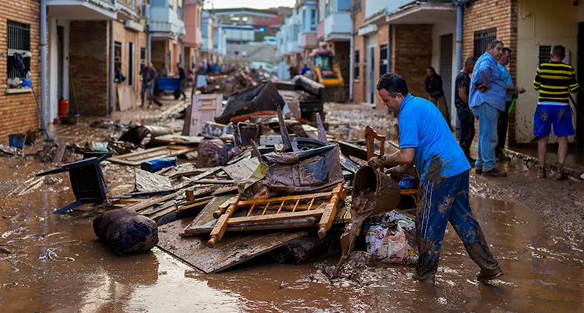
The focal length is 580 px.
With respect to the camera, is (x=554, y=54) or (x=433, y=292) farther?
(x=554, y=54)

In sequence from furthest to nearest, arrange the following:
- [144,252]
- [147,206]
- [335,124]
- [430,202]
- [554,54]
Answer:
1. [335,124]
2. [554,54]
3. [147,206]
4. [144,252]
5. [430,202]

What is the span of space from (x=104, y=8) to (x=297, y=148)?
38.4 ft

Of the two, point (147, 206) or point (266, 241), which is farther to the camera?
point (147, 206)

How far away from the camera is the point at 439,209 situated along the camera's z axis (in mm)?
4289

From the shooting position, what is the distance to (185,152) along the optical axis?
10.9 m

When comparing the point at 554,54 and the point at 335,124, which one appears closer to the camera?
the point at 554,54

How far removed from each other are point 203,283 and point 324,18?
1232 inches

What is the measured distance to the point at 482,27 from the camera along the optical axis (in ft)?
41.0

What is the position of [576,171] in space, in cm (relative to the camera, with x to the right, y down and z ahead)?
(407, 22, 834)

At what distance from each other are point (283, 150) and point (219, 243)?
195 centimetres

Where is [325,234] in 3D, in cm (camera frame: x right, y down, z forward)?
(27, 64, 477)

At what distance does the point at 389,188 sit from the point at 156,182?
415 centimetres

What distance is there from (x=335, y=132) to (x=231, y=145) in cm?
502

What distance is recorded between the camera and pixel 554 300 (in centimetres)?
412

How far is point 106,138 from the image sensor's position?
516 inches

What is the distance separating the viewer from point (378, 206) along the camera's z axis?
15.4 ft

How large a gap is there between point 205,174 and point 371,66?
19.0 m

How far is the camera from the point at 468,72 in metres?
9.63

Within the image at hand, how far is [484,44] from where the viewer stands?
12.6 m

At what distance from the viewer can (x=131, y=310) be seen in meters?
3.95

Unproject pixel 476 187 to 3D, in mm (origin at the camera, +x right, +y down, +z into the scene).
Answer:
(2557, 425, 8062)

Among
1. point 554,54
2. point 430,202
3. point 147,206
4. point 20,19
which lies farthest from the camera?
point 20,19
